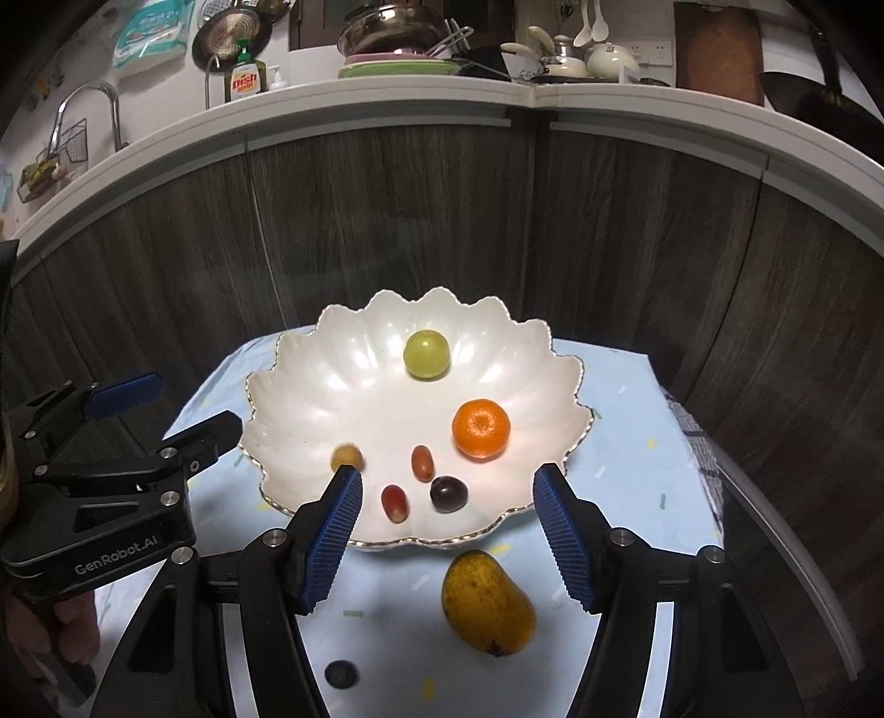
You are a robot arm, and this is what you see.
Input: Should the photographer's focus distance for the mango be set nearer or farther compared with that for the green fruit at column 428, row 355?
A) nearer
B) farther
Output: A
Input: Sweeping upward from the bottom border of the picture, would the mango be reached before the green fruit at column 428, row 355?
A) no
B) yes
Output: B
Input: If a ripple spread out evenly in all directions from the camera, which object would it pass second, the mango or the green fruit at column 428, row 355?
A) the mango
B) the green fruit
Output: B
